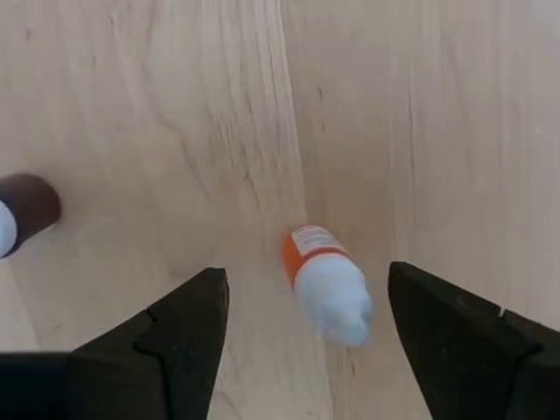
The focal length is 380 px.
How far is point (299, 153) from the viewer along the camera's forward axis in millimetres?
109

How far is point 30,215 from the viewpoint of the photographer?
0.092m

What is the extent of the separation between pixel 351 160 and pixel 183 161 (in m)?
0.049

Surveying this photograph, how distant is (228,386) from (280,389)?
0.018 m

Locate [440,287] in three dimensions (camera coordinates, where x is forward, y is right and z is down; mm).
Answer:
(87, 37, 18)

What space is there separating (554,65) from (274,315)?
11.3 cm

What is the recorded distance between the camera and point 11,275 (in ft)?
0.353

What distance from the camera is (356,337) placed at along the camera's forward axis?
0.261ft

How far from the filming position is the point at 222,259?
0.374 ft

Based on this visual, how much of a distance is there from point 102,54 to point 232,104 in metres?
0.036

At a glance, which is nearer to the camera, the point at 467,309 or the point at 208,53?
the point at 467,309

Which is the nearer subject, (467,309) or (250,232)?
(467,309)

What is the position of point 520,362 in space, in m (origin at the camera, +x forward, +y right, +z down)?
(0.058, 0.037, 0.024)

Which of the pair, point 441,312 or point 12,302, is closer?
point 441,312

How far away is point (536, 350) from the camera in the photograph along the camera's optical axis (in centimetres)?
5.9

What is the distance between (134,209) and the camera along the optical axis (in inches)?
4.23

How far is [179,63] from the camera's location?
0.099 m
